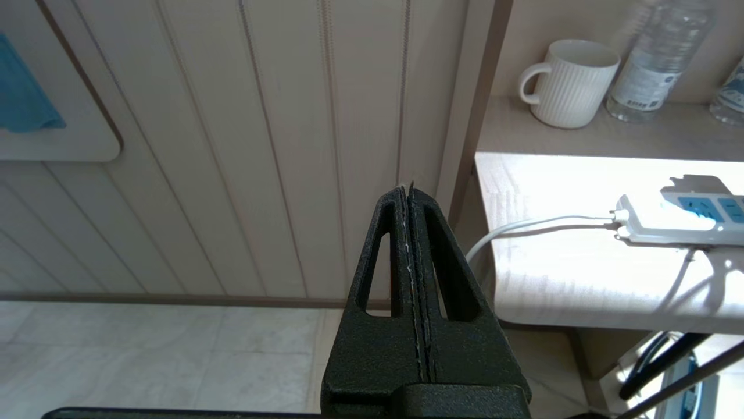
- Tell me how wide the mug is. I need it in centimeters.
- Around 10.9 centimeters
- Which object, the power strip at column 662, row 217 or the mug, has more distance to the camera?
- The mug
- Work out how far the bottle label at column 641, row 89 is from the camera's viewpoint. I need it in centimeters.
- Around 57.4 centimeters
